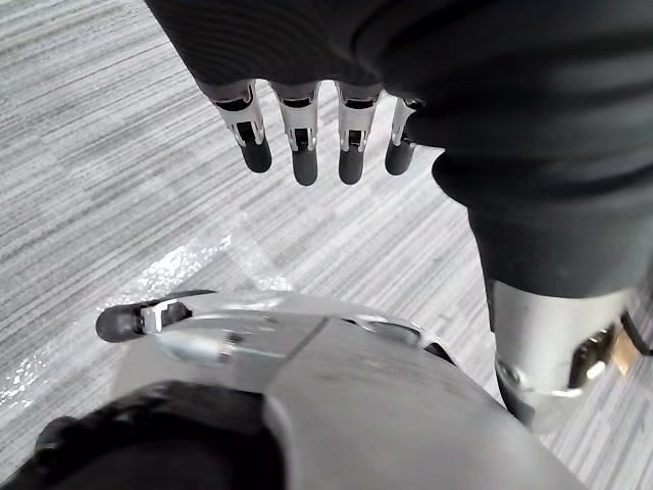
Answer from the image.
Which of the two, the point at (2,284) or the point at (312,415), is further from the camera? point at (2,284)
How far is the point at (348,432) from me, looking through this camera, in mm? 92
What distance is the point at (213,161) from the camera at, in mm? 535
